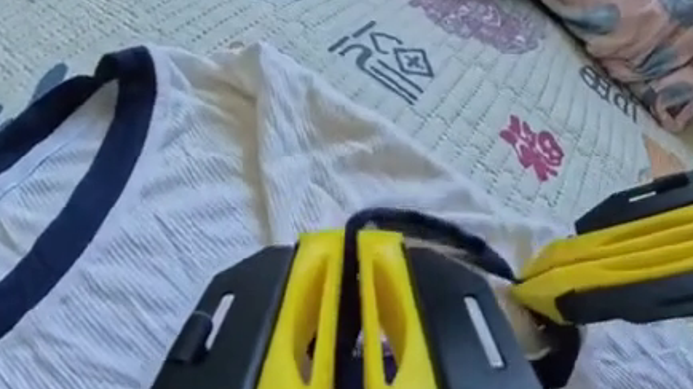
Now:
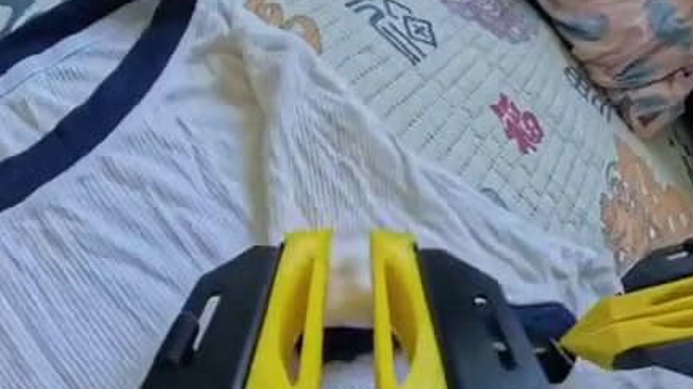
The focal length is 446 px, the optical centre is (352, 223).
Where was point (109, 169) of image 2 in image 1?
[90, 285]
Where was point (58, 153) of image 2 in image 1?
[39, 275]
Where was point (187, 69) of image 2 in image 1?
[161, 157]
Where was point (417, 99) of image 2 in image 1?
[418, 143]
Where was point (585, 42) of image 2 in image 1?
[598, 37]
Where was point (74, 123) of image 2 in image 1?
[50, 240]
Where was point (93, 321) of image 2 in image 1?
out of view
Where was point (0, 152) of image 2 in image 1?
out of view
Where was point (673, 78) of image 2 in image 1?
out of view
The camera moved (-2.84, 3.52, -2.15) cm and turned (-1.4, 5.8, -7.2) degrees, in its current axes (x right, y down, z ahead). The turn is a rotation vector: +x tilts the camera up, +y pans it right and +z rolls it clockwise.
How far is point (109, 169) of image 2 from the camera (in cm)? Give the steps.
Same point in image 1: (90, 285)
Lens distortion: too large to triangulate
Depth by eye ~ 20.7 cm
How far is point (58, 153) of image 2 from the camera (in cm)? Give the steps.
Same point in image 1: (39, 275)
Lens distortion: too large to triangulate
Depth by eye ~ 19.5 cm
